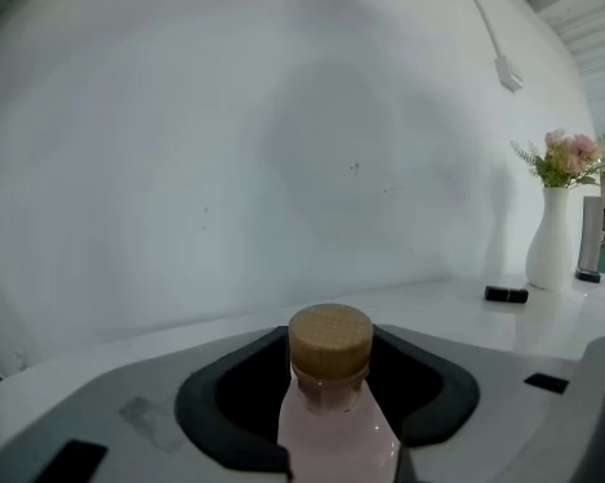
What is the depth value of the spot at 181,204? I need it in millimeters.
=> 274 mm
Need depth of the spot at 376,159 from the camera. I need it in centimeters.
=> 29.5 cm
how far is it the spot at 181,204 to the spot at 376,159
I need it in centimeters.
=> 32.0 cm
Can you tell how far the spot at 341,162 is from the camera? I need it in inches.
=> 11.5 in
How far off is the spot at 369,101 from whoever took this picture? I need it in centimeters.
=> 27.7 cm
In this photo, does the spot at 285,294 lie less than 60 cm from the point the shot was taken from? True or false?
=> true
